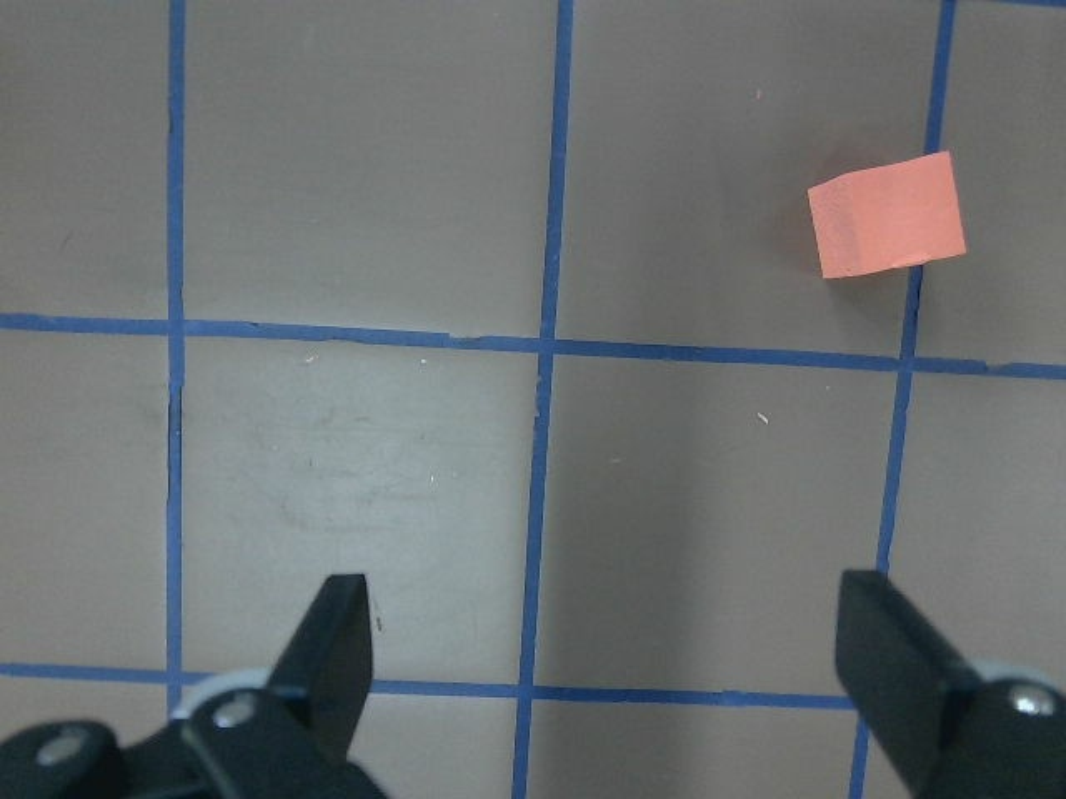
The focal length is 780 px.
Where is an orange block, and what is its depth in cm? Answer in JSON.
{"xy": [883, 217], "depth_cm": 44.8}
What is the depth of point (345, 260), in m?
0.501
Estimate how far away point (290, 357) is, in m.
0.508
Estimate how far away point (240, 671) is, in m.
0.533
